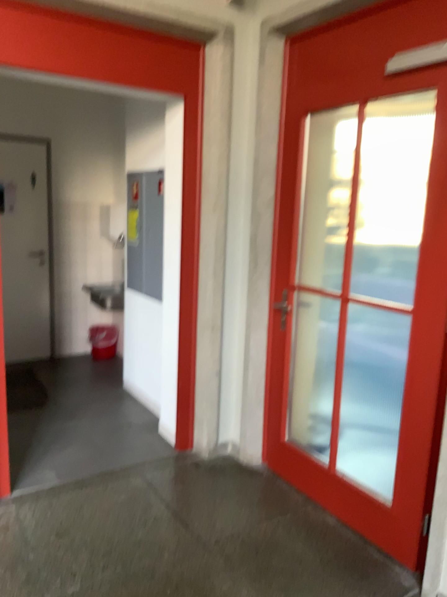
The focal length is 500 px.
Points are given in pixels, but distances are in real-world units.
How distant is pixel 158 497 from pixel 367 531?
1.04 m

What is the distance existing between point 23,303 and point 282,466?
2958 millimetres

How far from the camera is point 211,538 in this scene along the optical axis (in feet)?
7.48

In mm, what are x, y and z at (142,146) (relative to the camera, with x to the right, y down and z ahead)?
(-594, -1077, 3611)

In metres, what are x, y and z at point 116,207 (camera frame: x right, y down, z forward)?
(-1.06, -0.88, 4.94)

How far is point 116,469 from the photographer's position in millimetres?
2836

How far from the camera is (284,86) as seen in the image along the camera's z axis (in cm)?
264

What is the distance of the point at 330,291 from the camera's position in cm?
275

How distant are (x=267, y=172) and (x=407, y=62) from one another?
973mm

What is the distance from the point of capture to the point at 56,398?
382 centimetres

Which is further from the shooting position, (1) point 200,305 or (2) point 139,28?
(1) point 200,305

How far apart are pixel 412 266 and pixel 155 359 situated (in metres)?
2.02

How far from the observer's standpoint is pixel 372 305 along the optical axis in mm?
2217

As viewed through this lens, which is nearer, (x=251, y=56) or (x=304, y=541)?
(x=304, y=541)

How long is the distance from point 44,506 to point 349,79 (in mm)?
2499

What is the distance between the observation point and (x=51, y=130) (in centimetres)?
454

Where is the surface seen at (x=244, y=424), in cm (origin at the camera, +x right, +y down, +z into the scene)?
(12, 78, 306)

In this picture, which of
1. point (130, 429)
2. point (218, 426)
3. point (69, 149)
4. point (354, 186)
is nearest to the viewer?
point (354, 186)

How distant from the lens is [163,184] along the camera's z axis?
328 centimetres

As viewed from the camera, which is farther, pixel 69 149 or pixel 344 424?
pixel 69 149

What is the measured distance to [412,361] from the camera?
204 centimetres

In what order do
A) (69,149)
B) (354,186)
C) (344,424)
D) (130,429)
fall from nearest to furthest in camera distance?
(354,186) → (344,424) → (130,429) → (69,149)

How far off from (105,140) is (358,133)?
3.26m
